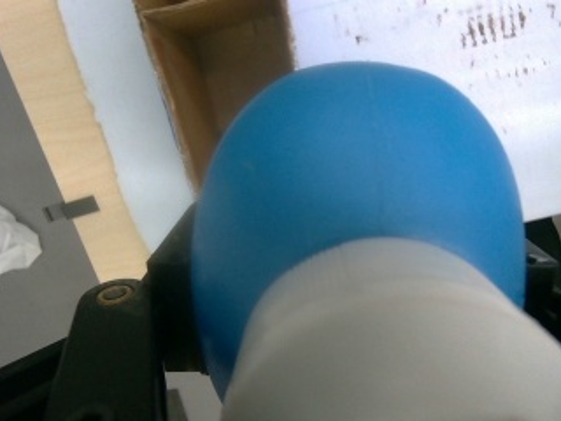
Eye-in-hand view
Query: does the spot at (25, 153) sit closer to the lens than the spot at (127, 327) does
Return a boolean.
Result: false
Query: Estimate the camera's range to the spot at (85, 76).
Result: Around 428mm.
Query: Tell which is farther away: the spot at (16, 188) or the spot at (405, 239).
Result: The spot at (16, 188).
